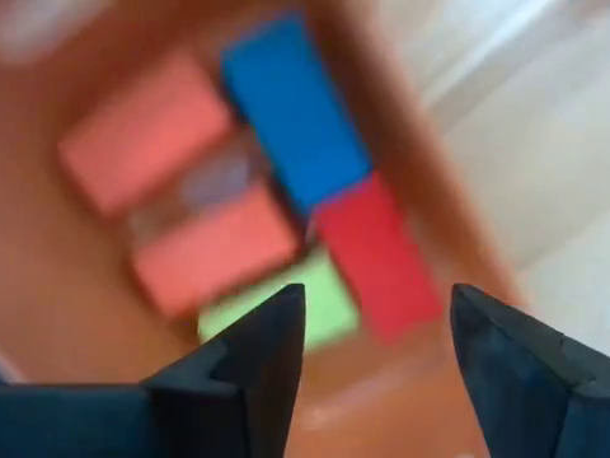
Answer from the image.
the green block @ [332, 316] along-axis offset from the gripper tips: 2.2 inches
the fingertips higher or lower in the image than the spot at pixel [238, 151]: Lower
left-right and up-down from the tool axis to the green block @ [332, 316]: Left: 0.6 inches, down: 1.5 inches
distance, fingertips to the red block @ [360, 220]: 2.2 inches
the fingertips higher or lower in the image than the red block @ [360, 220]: Lower
